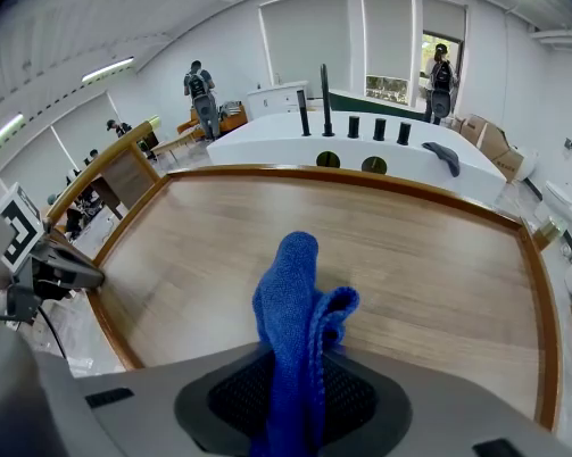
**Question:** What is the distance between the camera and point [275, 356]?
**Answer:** Point [275, 356] sits about 78 mm away.

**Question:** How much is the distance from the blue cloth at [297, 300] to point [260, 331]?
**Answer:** That's roughly 31 mm.

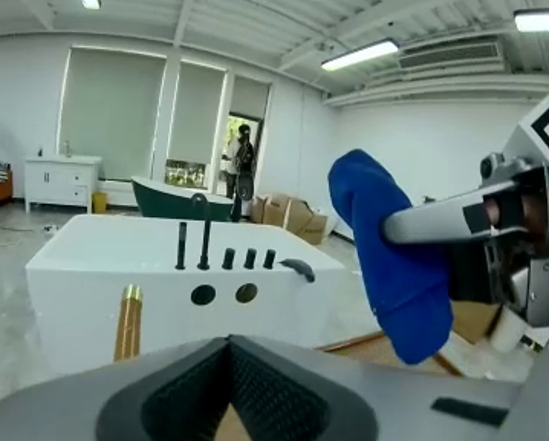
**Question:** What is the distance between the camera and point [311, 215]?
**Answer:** Point [311, 215] sits about 3420 mm away.

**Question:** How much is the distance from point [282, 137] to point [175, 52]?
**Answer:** That's roughly 2254 mm.

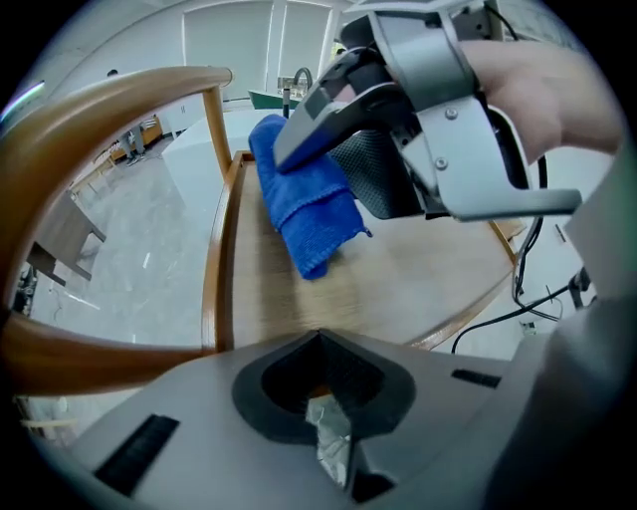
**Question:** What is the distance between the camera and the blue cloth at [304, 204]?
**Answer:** The blue cloth at [304, 204] sits about 116 mm away.

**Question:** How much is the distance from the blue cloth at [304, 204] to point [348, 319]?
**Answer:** That's roughly 105 mm.

